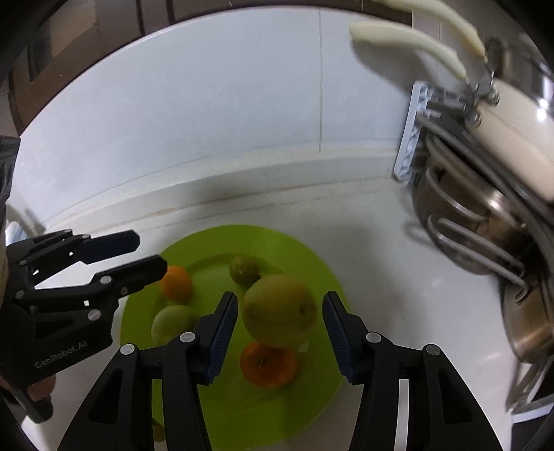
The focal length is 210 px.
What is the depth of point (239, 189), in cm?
28.9
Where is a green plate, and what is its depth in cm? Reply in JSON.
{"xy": [312, 270], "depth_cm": 19.6}
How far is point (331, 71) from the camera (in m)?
0.191
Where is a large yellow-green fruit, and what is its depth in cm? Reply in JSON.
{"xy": [279, 311], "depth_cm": 9.5}
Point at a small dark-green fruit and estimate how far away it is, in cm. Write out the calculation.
Position in the image: (244, 270)
Edges: (243, 255), (245, 286)
Size in pixels = √((245 − 243)² + (286 − 255)²) = 31 px
Actual size ≈ 2.9 cm
Distance from the camera = focal length × actual size / size in pixels = 210 × 2.9 / 31 = 19.6 cm
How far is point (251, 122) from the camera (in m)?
0.234
